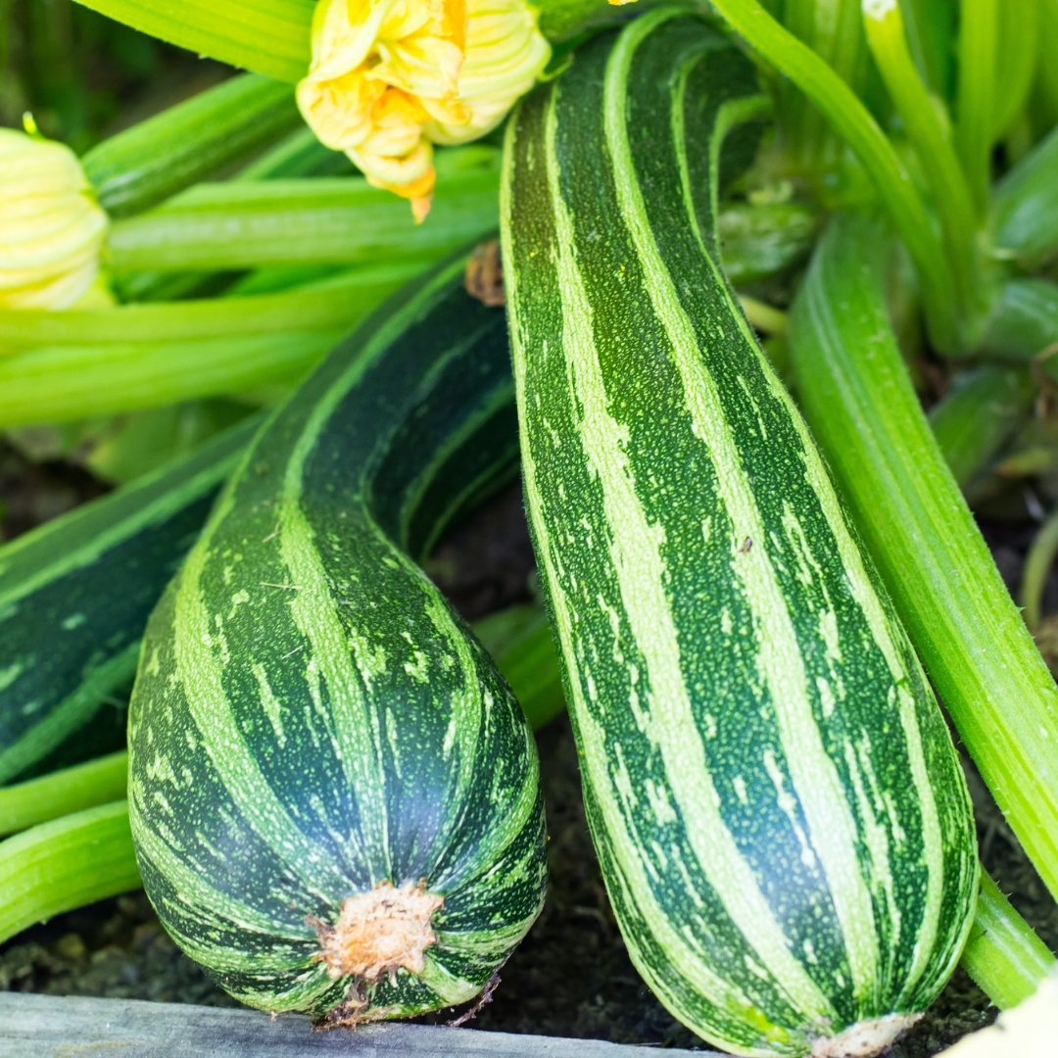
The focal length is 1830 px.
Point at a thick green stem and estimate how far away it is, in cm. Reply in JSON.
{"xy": [308, 220], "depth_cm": 49.3}
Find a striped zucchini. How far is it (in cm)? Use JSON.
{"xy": [346, 692], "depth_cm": 35.8}
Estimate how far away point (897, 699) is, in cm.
33.9
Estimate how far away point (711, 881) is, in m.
0.330
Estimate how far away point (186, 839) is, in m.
0.353
